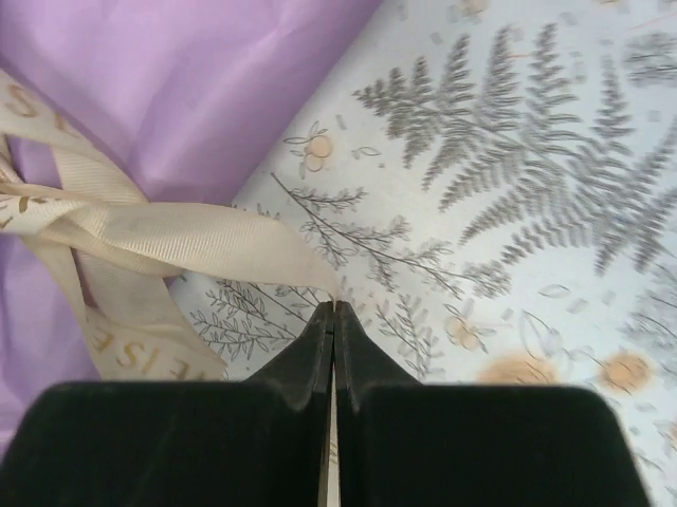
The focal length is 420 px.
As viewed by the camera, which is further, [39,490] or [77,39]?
[77,39]

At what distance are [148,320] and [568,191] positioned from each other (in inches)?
7.35

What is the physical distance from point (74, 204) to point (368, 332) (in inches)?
5.12

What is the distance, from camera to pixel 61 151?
13.0 cm

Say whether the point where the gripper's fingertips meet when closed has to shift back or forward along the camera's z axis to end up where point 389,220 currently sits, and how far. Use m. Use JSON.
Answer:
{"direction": "forward", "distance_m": 0.041}

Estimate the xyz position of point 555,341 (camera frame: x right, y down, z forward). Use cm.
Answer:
(10.4, 4.0, 19.8)

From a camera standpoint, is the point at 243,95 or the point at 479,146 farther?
the point at 479,146

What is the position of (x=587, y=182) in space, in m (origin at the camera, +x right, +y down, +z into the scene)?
(0.113, -0.035, 0.187)

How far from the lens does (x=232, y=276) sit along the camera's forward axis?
0.160 meters

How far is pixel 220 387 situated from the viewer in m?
0.035

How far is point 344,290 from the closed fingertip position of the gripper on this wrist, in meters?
0.046

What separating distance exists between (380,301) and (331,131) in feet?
0.265

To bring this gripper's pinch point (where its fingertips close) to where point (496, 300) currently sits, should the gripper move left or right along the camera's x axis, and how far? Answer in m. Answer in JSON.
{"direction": "right", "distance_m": 0.076}

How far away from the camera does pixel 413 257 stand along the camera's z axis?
19.3 centimetres

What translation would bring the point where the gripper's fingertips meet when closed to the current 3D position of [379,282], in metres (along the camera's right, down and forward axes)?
(0.020, -0.008, 0.045)

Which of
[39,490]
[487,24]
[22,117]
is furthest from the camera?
[487,24]

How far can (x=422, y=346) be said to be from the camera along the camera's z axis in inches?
7.82

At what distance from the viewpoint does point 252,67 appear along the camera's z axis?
0.139 metres

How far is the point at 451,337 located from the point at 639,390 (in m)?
0.098

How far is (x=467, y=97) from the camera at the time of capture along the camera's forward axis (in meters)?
0.182

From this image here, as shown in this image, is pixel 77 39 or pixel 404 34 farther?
pixel 404 34

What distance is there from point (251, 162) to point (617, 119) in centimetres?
16.2

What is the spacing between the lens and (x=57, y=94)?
0.142 meters

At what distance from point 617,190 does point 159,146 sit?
19.5 cm

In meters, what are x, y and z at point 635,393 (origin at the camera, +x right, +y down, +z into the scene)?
(0.145, 0.066, 0.202)

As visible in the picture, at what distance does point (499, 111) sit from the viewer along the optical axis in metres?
0.182

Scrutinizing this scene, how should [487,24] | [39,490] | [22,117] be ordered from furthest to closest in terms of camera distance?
[487,24], [22,117], [39,490]
